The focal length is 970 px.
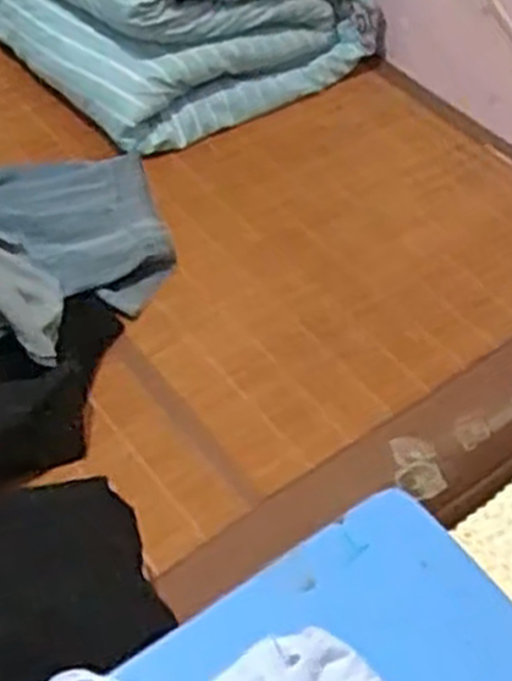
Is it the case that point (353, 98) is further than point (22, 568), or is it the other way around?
point (353, 98)

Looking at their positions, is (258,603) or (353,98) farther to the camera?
(353,98)

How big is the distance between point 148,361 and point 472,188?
24.52 inches

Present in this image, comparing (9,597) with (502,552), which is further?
(9,597)

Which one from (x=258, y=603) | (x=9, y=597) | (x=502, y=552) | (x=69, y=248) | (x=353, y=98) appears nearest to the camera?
(x=258, y=603)

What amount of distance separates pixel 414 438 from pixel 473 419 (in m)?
0.092

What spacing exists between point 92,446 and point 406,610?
0.552m

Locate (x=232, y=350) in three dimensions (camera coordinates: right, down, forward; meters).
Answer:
(-0.031, 0.012, 1.261)

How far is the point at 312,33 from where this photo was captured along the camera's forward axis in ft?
5.174

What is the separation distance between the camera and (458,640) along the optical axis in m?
0.671

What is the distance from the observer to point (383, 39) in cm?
171.9

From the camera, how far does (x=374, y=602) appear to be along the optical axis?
0.672 meters

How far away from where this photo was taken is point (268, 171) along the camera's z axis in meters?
1.501

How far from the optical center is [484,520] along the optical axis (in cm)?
75.7

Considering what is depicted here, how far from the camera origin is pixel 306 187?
4.884 feet

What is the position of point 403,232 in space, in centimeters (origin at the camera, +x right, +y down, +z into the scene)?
(21.8, -16.2, 144.7)

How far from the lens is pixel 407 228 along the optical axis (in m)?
1.454

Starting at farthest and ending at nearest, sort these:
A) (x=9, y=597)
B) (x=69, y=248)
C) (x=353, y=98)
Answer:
(x=353, y=98) → (x=69, y=248) → (x=9, y=597)

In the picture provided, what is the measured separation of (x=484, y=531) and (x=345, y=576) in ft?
0.435

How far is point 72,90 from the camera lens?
154.4cm

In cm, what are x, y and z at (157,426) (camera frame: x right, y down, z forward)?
(-11.9, 10.1, 117.5)

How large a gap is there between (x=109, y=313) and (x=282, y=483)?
320 mm

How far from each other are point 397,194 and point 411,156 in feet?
0.332
